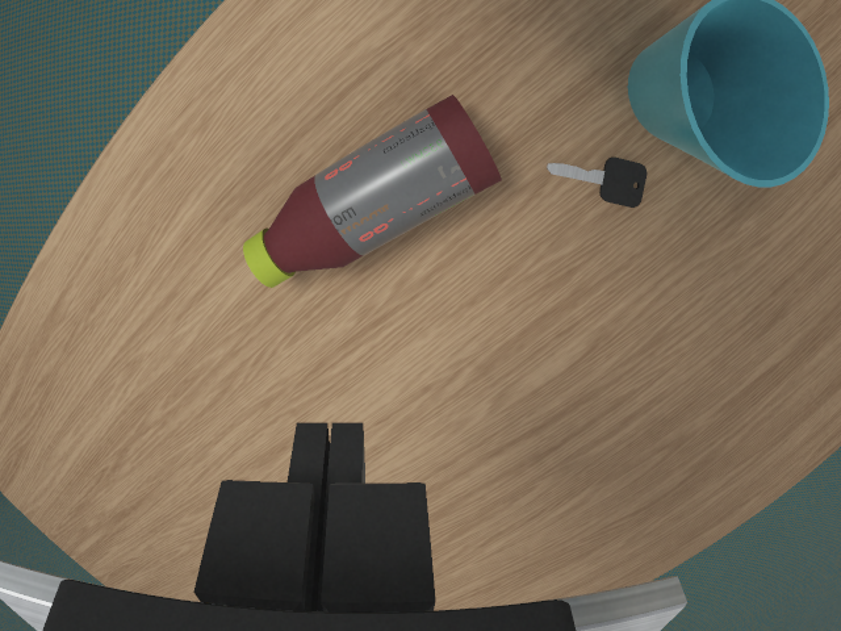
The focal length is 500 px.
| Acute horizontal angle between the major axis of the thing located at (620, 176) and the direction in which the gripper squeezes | 7 degrees |
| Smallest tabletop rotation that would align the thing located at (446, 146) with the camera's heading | 57 degrees |
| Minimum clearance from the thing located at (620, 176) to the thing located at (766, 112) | 2 centimeters |
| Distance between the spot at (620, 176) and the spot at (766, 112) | 9 centimeters |
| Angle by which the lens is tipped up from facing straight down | 22 degrees |
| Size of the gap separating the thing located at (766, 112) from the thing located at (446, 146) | 8 centimeters |
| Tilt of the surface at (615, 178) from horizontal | 0 degrees |
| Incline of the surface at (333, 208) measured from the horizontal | 14 degrees |
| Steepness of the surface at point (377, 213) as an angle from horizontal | 16 degrees |
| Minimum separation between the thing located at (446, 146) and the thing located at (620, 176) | 3 centimeters |
